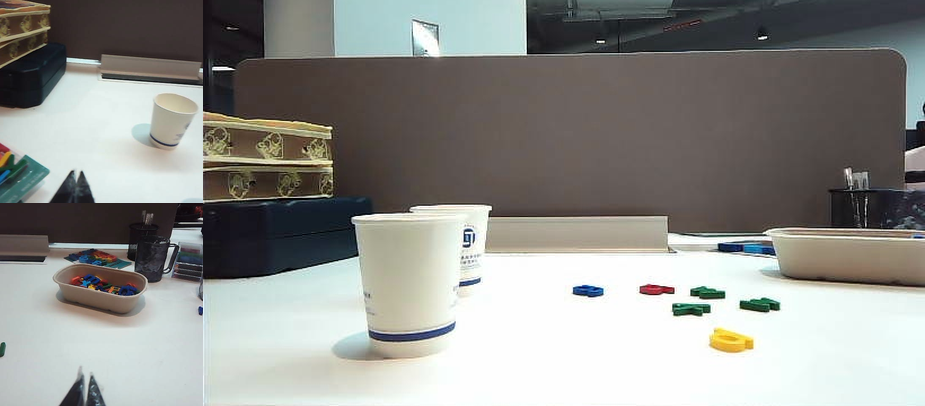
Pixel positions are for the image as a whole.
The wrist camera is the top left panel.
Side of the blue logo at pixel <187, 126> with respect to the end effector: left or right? right
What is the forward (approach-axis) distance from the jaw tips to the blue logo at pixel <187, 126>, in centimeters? about 19.7 cm
